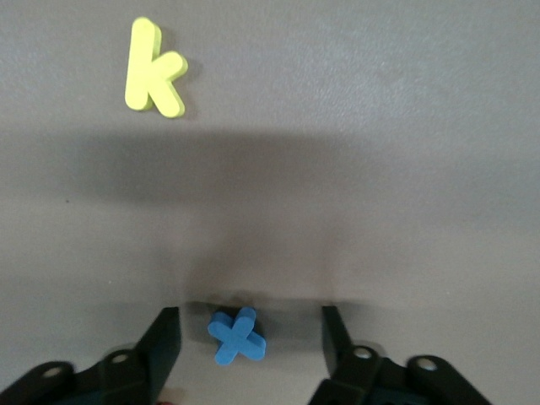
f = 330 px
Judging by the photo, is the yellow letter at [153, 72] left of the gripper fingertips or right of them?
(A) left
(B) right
A
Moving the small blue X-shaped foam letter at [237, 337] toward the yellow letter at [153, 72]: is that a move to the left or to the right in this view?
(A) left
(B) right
A
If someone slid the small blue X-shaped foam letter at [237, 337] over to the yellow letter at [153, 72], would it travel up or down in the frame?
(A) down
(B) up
B
